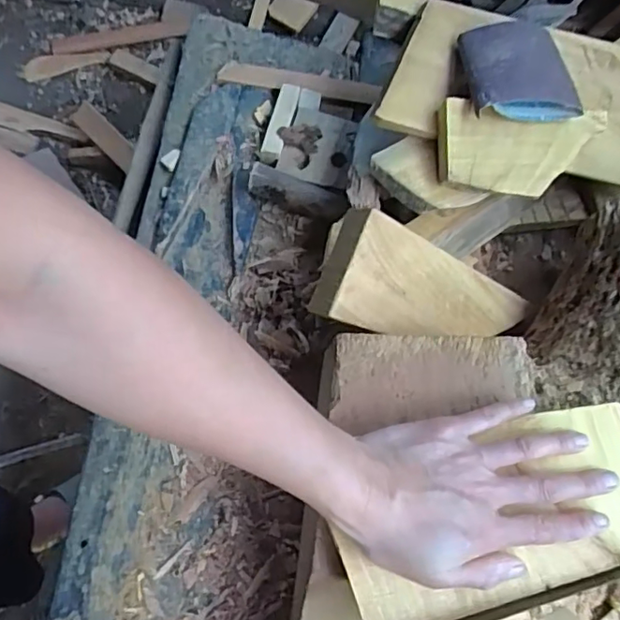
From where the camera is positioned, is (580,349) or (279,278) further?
(279,278)

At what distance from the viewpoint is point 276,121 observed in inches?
24.49

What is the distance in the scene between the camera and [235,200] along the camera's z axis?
61.7 cm

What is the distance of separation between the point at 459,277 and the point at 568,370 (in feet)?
0.393

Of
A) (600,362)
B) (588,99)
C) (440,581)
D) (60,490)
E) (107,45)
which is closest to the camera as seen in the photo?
(440,581)

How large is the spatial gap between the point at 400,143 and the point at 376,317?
18.0cm

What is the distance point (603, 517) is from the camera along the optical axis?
0.363 metres

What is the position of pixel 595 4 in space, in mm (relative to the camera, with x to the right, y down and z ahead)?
(656, -703, 1305)

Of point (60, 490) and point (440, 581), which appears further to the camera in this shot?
point (60, 490)

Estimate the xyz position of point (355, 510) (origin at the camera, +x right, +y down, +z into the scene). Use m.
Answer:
(0.025, 0.112, 0.317)

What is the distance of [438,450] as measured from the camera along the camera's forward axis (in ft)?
1.168

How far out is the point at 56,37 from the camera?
1415mm

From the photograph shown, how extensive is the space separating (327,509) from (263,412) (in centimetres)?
8.4

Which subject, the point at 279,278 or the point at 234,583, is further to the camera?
the point at 279,278

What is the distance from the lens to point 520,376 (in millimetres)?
424

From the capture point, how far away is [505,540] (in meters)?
0.344

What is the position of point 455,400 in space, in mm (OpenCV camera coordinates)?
(105, 65, 411)

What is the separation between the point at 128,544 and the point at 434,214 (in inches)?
16.55

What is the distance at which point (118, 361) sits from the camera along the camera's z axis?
0.220m

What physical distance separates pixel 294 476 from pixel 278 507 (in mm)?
260

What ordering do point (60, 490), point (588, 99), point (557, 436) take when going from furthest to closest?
point (60, 490)
point (588, 99)
point (557, 436)

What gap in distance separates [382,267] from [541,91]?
21.7 cm

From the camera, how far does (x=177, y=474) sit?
1.763 feet
